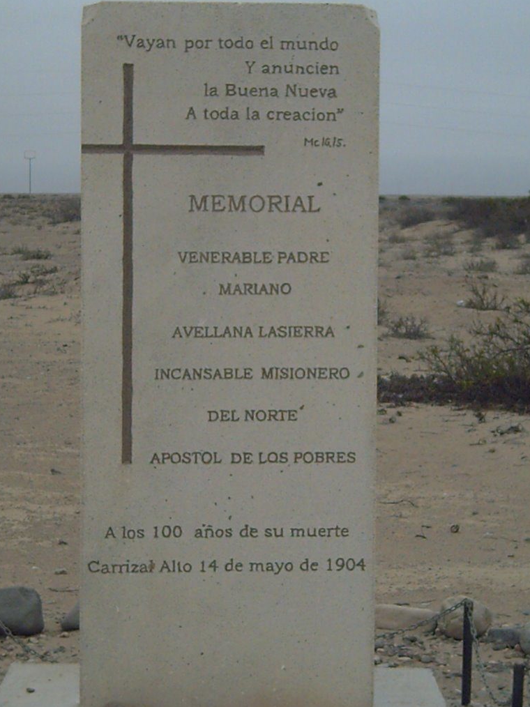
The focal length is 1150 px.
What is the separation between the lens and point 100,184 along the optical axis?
375 centimetres

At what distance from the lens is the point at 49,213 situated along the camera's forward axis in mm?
42586

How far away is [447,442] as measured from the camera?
867 cm

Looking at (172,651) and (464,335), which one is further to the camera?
(464,335)

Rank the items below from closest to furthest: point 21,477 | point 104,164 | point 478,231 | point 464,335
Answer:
point 104,164, point 21,477, point 464,335, point 478,231

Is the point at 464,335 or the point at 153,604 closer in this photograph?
the point at 153,604

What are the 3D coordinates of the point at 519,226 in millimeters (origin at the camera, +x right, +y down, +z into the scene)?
(7117, -3534, 32065)

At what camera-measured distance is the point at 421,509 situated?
283 inches

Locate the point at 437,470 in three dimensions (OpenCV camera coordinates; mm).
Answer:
(1206, 821, 8025)

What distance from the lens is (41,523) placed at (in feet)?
22.0

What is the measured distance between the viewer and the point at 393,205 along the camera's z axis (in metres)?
56.4

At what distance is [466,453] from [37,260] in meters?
19.1

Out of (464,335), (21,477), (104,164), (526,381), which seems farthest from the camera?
(464,335)

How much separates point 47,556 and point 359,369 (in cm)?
296

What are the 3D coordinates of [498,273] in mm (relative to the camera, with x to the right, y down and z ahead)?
(4406, -1504, 21627)

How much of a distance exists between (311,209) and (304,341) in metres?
0.44

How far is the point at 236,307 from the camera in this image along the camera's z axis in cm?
380

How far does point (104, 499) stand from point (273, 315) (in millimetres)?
831

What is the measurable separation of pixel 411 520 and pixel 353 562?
3.14 metres

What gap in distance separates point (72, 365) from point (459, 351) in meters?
4.02

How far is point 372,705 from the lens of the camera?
3.95 m

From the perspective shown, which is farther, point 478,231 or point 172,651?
point 478,231

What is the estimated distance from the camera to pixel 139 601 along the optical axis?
3.86 meters
